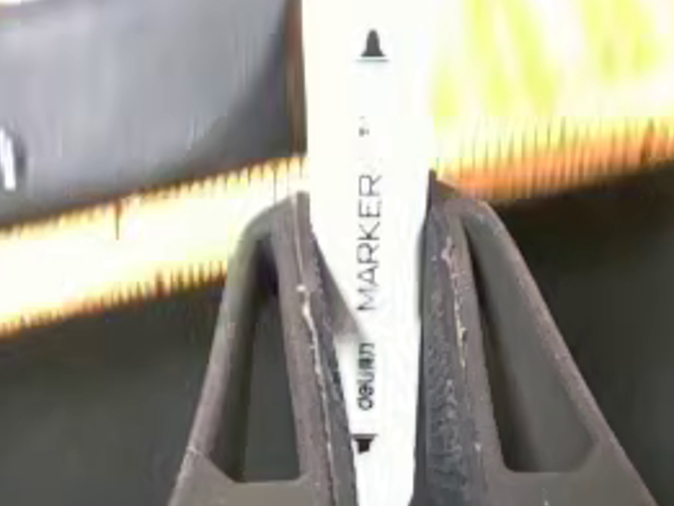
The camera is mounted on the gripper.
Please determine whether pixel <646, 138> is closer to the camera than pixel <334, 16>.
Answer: No
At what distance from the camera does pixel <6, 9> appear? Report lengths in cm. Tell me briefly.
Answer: Maybe 21.2 centimetres.
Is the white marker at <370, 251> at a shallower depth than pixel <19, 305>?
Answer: Yes
